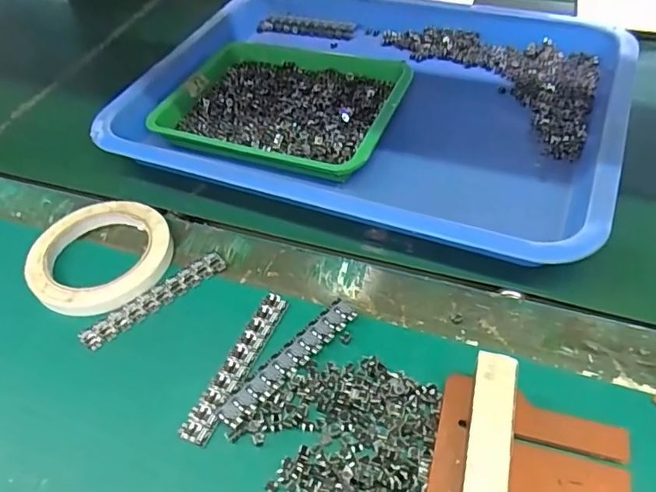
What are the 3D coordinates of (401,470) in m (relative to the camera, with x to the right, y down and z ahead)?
(0.040, 0.122, 0.297)

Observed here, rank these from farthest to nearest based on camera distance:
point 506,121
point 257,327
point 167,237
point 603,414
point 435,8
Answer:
1. point 435,8
2. point 506,121
3. point 167,237
4. point 257,327
5. point 603,414

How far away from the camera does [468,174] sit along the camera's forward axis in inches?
18.72

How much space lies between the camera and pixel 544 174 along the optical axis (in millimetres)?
459

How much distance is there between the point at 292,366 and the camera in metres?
0.342

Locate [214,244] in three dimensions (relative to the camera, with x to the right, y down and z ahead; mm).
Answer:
(-89, -1, 430)

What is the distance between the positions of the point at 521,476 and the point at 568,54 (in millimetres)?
444

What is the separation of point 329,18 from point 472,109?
0.232 metres

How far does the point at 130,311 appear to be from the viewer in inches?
15.15

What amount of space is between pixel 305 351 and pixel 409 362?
0.216ft

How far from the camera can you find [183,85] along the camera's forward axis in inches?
21.92

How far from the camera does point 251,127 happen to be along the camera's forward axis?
0.511m

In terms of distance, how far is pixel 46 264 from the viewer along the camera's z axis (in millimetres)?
417

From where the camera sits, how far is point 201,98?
1.823ft

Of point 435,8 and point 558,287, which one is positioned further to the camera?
point 435,8

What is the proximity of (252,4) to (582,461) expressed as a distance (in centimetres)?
59.8

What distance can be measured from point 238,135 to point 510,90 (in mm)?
266

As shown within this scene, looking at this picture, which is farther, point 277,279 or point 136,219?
point 136,219

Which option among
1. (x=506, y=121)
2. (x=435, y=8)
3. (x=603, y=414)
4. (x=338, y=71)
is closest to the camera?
(x=603, y=414)

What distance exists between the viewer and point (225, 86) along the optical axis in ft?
1.841

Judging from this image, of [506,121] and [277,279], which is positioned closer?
[277,279]

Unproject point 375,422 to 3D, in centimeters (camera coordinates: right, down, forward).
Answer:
(2.7, 10.2, 31.5)

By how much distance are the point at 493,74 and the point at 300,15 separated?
0.252 metres
